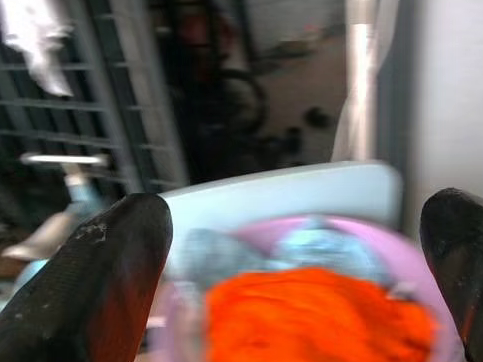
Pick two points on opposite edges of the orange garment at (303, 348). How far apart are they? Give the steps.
Physical size ≈ 23.6 cm
Endpoints: (208, 348), (430, 348)
Apparent size = 430 - 208 = 222 px
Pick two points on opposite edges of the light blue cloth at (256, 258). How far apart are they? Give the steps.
Physical size ≈ 25.0 cm
Endpoints: (178, 265), (370, 250)
Apparent size = √((370 - 178)² + (265 - 250)²) = 193 px
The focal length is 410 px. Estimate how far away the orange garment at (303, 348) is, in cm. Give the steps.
Depth = focal length · physical size / apparent size = 410 · 23.6 / 222 = 43.6 cm
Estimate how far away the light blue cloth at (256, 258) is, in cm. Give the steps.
Depth = focal length · physical size / apparent size = 410 · 25.0 / 193 = 53.1 cm
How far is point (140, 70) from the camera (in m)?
1.094
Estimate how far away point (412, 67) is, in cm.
81.7
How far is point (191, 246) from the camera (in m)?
0.556
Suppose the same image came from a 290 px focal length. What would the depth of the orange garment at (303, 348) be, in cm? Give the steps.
Depth = focal length · physical size / apparent size = 290 · 23.6 / 222 = 30.8 cm
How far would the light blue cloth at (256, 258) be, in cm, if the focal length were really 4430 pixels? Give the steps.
Depth = focal length · physical size / apparent size = 4430 · 25.0 / 193 = 573.8 cm
